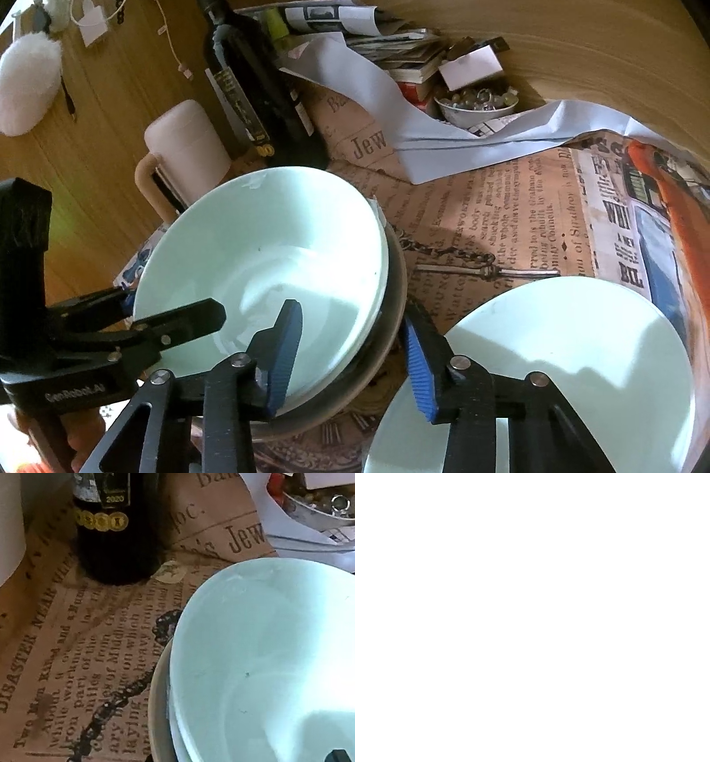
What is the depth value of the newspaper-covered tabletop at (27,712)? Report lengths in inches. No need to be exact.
7
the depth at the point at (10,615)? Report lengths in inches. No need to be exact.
8
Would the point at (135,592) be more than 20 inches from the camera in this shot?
No.
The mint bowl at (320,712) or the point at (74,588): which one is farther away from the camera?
point at (74,588)
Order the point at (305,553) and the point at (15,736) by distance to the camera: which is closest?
point at (15,736)
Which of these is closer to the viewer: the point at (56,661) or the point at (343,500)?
point at (56,661)
